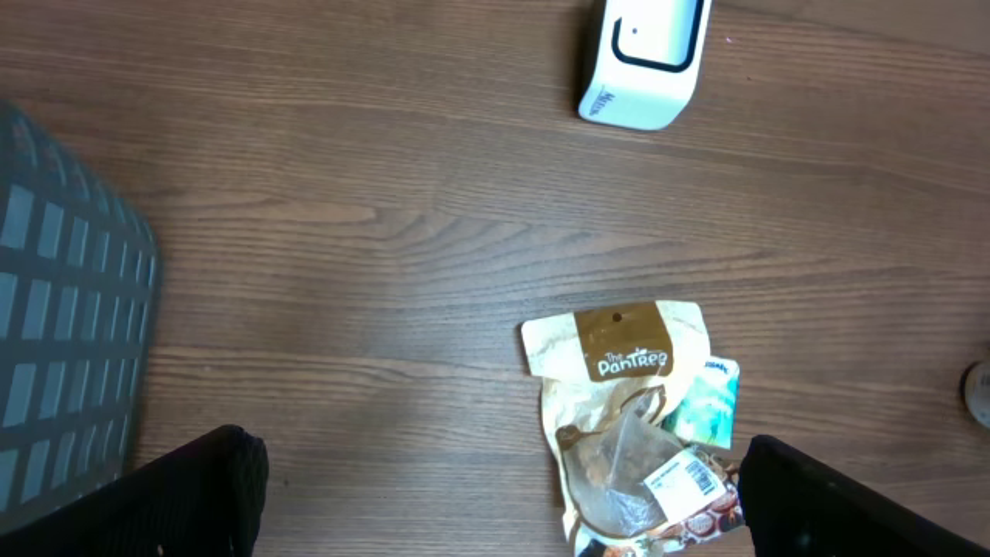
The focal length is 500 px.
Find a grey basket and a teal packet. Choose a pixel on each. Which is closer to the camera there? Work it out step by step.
Grey basket: at (81, 260), depth ~ 25.4 cm
Teal packet: at (699, 423), depth ~ 41.4 cm
Comparison: 25.4 < 41.4
Closer: grey basket
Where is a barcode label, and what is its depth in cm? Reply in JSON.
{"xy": [686, 486], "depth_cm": 36.8}
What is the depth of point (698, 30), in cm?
41.2
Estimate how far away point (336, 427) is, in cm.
39.0
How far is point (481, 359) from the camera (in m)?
0.417
